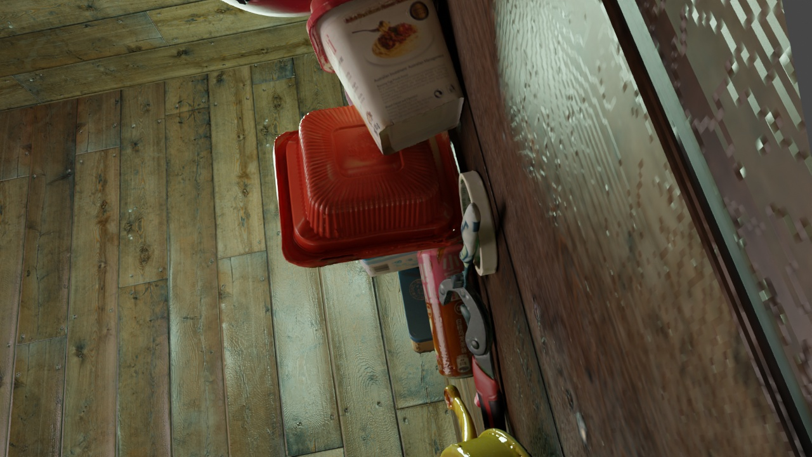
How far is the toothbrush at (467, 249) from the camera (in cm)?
46.8
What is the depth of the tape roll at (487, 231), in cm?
48.2
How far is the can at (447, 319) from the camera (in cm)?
63.7
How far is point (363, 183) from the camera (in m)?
0.53
